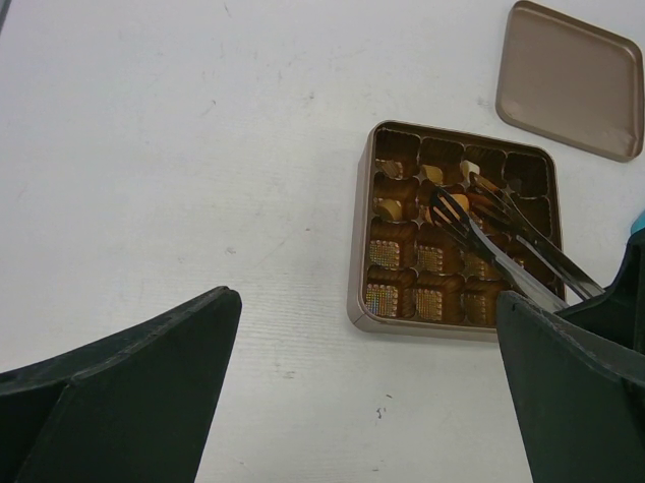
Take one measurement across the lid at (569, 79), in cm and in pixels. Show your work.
True span ≈ 19.2 cm
Endpoints: (502, 56), (643, 106)
Span in the image = √((643 - 502)² + (106 - 56)²) = 150 px
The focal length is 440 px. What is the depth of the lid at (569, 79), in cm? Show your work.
Depth = focal length · true span / span in the image = 440 · 19.2 / 150 = 56.3 cm
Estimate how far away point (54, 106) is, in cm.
39.2
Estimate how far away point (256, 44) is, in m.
0.457
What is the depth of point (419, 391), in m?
0.387
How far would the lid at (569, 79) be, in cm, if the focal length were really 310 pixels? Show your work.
Depth = focal length · true span / span in the image = 310 · 19.2 / 150 = 39.7 cm
